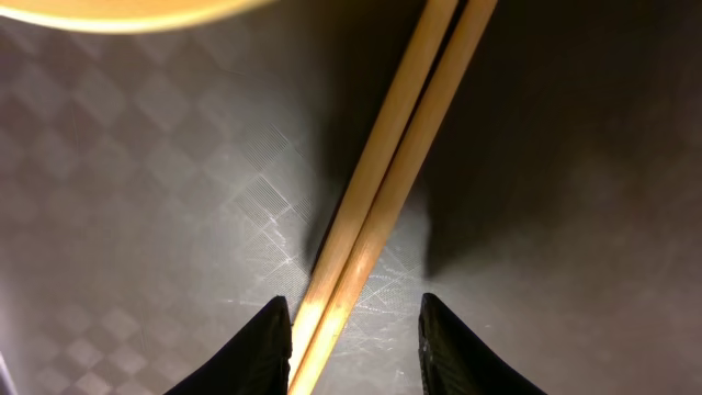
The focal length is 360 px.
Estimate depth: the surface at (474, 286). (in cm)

Roughly 10.7 cm

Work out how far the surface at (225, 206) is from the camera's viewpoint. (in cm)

Roughly 10.6 cm

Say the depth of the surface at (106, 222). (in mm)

Roughly 112 mm

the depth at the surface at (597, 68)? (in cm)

Roughly 8.2 cm

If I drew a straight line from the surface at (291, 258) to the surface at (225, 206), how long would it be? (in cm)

Roughly 2.5 cm

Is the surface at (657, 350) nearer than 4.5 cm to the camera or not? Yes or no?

No

